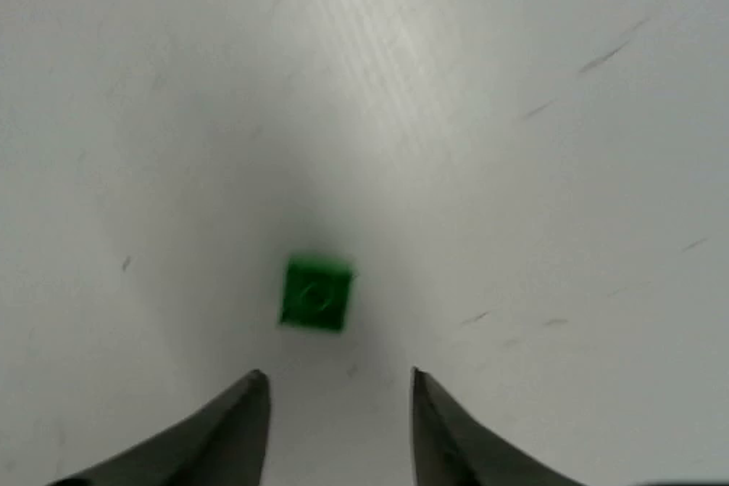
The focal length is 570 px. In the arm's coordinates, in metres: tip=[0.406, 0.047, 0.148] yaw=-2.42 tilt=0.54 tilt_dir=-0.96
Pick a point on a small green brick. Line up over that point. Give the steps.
Small green brick: pixel (318, 293)
Going straight down, the gripper lands at: (334, 265)
Error right in the image ≈ -0.008 m
Error up in the image ≈ -0.014 m
Image right, in the arm's axes = (cos(yaw), sin(yaw)) = (cos(-2.42), sin(-2.42)) = (-0.751, -0.661)
Image up, in the arm's axes = (-sin(yaw), cos(yaw)) = (0.661, -0.751)
Move = error right * image right + error up * image up = -0.008 * (-0.751, -0.661) + (-0.014) * (0.661, -0.751) = (-0.003, 0.016) m
New position = tip + move = (0.406, 0.047) + (-0.003, 0.016) = (0.403, 0.063) m
Length of the move = sqrt((-0.003)^2 + 0.016^2) = 0.016 m
Lined up before the move (within 0.02 m)? 0.016 < 0.02, so yes
